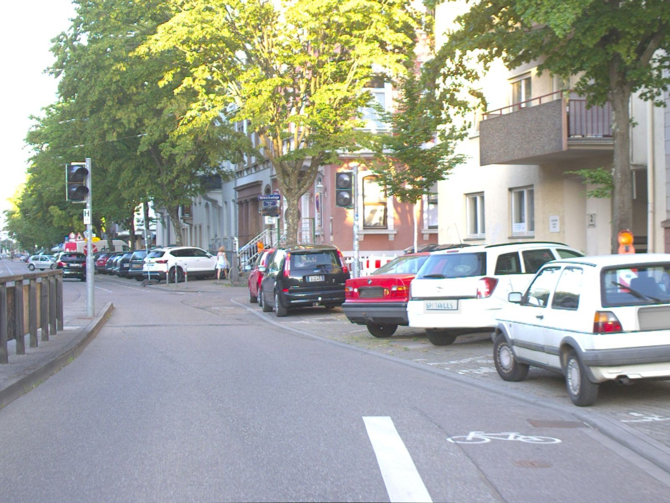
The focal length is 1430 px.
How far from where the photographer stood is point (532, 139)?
3165 centimetres

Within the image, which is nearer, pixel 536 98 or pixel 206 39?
pixel 536 98

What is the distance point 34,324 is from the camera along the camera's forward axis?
743 inches

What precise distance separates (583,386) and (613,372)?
739 millimetres

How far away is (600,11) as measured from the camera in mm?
19589

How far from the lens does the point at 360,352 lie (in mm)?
21717

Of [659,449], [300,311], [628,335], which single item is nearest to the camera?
[659,449]

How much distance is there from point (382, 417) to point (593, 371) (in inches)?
81.4

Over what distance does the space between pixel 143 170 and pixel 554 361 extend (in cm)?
5324

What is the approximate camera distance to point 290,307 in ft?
105

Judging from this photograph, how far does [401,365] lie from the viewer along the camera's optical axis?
19.2 m

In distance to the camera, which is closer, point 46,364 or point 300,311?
point 46,364

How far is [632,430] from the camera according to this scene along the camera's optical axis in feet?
40.2

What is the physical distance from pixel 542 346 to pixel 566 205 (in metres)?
18.9

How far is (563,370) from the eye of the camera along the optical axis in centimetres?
1473

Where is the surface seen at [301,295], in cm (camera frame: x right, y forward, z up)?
(-75, 3168, -96)

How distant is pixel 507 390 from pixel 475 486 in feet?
21.2

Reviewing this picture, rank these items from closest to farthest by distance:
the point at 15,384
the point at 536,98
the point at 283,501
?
1. the point at 283,501
2. the point at 15,384
3. the point at 536,98

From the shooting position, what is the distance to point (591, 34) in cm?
1934

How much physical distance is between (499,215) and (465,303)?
714 inches

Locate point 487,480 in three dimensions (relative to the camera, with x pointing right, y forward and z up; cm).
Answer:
(103, 971, -154)

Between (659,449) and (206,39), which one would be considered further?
(206,39)

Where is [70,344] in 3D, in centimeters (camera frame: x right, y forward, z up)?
(-399, 2165, -140)
